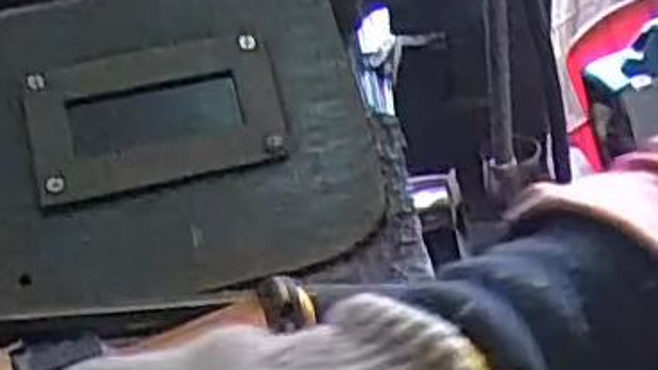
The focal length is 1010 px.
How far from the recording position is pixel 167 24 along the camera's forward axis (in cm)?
55.7

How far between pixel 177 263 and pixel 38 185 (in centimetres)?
8.6

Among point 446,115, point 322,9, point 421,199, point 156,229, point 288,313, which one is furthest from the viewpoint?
point 421,199

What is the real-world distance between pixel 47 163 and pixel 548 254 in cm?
35.0

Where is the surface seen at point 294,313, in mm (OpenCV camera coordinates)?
(-16, 58, 454)

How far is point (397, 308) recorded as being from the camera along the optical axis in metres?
0.237

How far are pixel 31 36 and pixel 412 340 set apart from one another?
15.71 inches

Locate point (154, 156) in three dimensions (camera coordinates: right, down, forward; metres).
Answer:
(-0.092, -0.015, 0.539)

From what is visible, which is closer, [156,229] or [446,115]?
[156,229]

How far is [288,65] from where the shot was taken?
565 millimetres

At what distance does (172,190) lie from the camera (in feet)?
1.754

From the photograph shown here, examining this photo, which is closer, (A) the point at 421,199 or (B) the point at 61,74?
(B) the point at 61,74

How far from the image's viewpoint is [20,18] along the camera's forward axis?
1.873 feet

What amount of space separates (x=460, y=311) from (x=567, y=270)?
31 mm

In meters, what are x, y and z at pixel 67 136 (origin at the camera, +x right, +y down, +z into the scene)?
(-0.139, -0.026, 0.542)

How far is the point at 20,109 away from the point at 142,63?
0.227 ft

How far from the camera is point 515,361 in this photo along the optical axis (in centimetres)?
22.3

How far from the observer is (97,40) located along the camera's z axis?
55.7 cm

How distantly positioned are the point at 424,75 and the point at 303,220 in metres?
0.978

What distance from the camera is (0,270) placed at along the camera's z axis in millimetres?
523

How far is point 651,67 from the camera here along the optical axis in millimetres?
1409

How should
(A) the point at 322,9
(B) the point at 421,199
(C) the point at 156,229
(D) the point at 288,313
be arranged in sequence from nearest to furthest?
(D) the point at 288,313 → (C) the point at 156,229 → (A) the point at 322,9 → (B) the point at 421,199

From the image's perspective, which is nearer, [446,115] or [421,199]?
[446,115]
